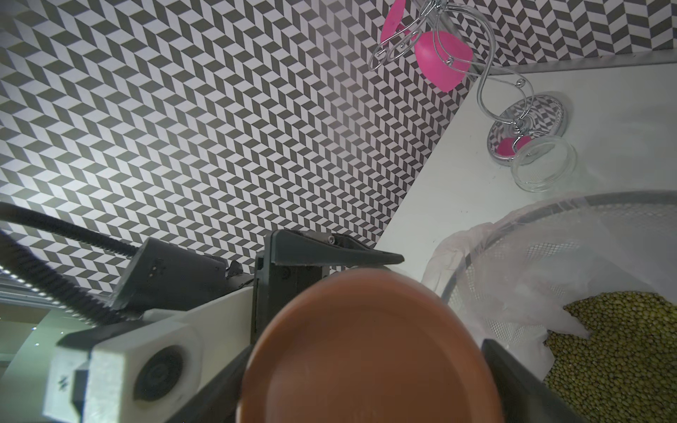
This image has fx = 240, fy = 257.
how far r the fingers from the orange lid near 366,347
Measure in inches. Approx. 0.9 inches.
